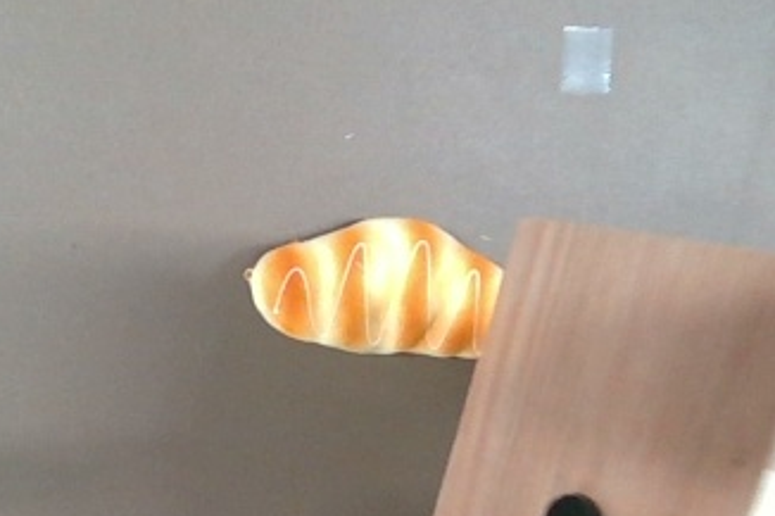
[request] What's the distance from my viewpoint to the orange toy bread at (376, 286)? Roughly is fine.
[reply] 41 centimetres
